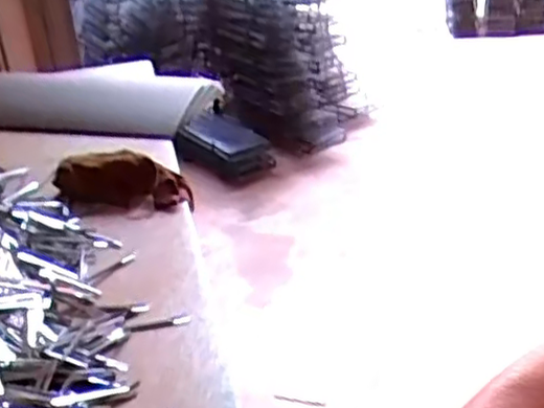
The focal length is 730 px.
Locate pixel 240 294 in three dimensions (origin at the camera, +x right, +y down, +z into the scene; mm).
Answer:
(-71, 203, 1645)

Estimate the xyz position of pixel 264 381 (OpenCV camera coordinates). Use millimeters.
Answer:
(-15, 341, 1413)

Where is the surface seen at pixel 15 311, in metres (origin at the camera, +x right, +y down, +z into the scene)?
(-0.239, 0.100, 0.694)

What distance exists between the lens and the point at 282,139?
80.71 inches

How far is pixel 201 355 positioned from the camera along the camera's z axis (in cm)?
66.5

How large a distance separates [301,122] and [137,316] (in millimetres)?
1426

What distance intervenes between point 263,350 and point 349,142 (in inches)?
32.89

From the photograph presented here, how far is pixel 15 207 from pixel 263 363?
724mm

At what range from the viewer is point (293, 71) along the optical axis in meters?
2.049

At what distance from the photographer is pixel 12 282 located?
727 millimetres

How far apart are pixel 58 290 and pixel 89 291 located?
3.0cm

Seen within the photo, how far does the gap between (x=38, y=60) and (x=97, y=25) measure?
50.3 cm

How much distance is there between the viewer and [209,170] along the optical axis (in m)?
2.000

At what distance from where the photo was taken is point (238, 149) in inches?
79.40

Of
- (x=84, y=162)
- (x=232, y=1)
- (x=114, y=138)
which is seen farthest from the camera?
(x=232, y=1)

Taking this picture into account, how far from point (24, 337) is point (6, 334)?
1.6 centimetres

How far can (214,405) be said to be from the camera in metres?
0.603

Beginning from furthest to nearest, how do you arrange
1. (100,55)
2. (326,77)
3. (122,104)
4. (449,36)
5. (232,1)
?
(449,36) → (100,55) → (326,77) → (232,1) → (122,104)

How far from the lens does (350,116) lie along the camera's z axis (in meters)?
2.219

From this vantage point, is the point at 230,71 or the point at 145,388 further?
the point at 230,71

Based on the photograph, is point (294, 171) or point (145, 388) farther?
point (294, 171)

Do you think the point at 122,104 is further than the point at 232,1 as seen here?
No

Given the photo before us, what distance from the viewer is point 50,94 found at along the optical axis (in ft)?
3.916
